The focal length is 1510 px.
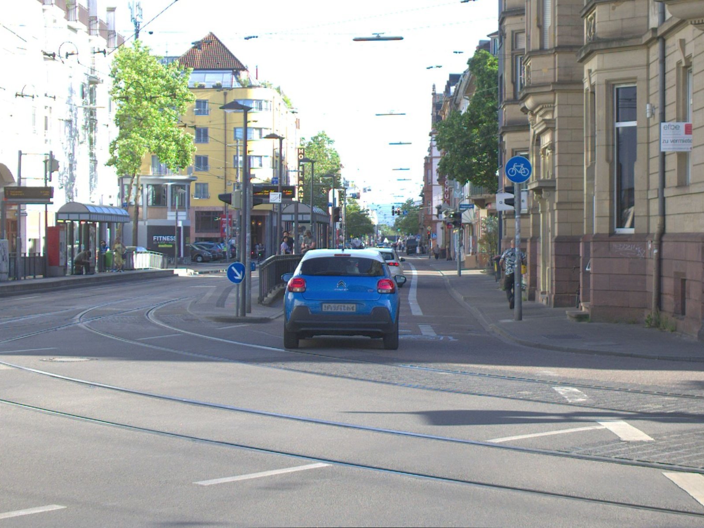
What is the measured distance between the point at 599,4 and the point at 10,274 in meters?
20.7

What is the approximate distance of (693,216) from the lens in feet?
86.3

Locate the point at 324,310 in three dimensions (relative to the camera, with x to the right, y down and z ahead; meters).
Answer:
(-0.40, 0.65, 21.32)

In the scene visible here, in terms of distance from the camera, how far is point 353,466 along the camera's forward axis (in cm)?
1136

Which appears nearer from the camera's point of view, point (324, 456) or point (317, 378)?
point (324, 456)

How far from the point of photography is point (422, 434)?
1299 cm

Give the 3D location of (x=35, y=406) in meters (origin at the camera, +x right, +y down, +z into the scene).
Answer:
(-3.14, 1.40, 14.96)

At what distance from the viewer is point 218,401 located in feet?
51.1

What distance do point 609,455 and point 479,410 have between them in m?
3.11

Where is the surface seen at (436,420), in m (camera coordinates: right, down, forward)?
(0.79, 1.46, 14.12)

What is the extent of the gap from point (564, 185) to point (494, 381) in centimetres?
2111

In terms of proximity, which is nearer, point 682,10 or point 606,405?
point 606,405

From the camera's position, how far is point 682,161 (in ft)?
89.7

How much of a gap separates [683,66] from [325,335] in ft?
31.0

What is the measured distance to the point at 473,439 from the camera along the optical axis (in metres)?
12.8

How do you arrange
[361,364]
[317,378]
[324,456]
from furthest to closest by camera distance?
[361,364] > [317,378] > [324,456]

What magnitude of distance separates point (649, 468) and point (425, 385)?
5.94 m

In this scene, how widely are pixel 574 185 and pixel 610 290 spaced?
8106mm

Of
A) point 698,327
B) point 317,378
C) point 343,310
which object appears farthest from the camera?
point 698,327

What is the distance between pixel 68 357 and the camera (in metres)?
20.3

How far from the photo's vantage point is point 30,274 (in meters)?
46.1

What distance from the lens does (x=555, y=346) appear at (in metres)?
23.9

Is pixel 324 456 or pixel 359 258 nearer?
pixel 324 456
